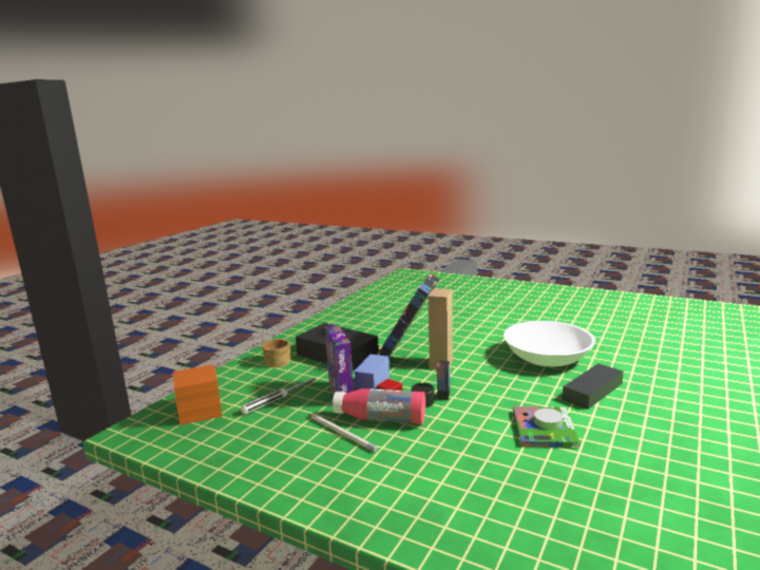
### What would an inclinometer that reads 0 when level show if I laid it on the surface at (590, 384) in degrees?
0 deg.

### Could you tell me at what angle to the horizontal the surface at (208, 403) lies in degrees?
90 deg.

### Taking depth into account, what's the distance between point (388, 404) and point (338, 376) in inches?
3.9 inches.

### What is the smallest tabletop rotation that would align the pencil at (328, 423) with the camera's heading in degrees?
45 deg.

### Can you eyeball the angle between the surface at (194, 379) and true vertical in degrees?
88 deg.

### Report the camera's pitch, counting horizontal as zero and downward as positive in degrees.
17 deg.

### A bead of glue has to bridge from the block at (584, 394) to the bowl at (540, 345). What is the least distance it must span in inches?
1.0 inches.

